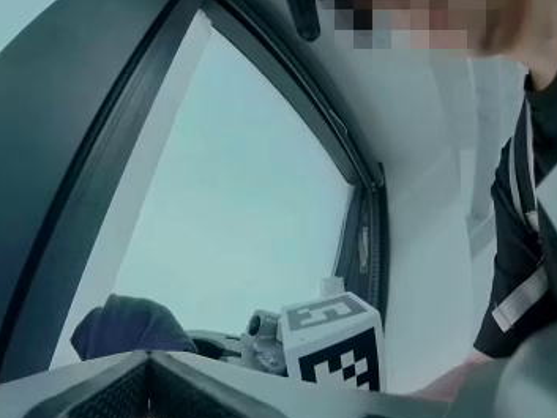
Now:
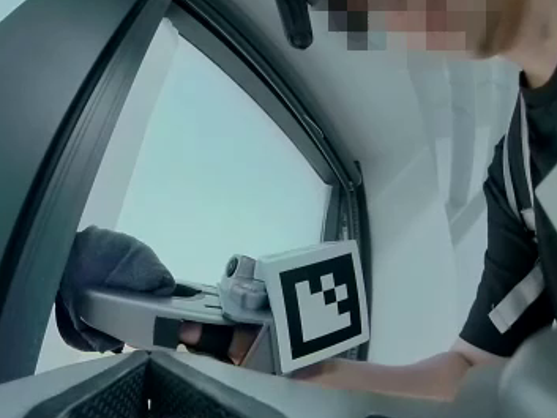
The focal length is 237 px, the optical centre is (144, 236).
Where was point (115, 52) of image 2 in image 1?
[152, 42]
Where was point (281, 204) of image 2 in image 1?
[304, 201]
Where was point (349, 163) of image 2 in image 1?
[372, 164]
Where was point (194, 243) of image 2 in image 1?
[217, 231]
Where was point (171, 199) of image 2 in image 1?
[196, 186]
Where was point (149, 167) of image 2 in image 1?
[176, 154]
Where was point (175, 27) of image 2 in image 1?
[209, 19]
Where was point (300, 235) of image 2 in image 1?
[321, 232]
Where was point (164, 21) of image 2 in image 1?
[199, 13]
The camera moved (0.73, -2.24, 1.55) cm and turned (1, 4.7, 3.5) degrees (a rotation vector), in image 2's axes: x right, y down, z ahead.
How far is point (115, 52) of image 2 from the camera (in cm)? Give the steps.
Same point in image 1: (152, 42)
Lens distortion: too large to triangulate
Estimated depth ≈ 19.7 cm
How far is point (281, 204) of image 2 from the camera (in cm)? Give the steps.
Same point in image 1: (304, 201)
Lens distortion: too large to triangulate
Estimated depth ≈ 56.3 cm
